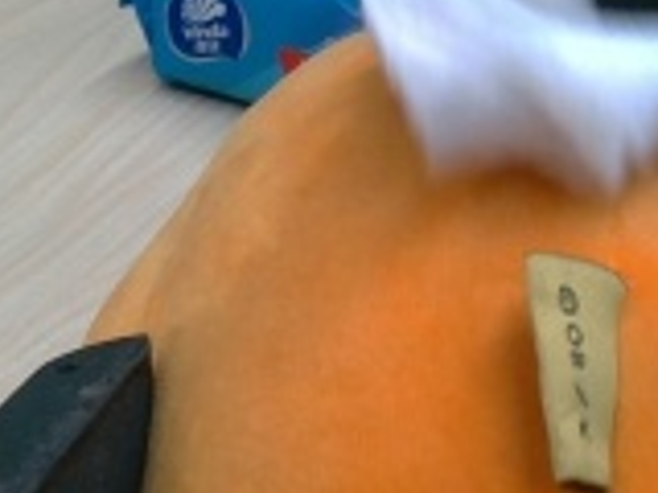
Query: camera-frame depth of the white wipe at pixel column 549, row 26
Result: 8.2 cm
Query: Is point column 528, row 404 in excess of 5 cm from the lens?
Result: Yes
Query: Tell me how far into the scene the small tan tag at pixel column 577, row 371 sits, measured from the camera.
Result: 7.2 cm
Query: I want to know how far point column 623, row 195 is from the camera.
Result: 7.8 cm
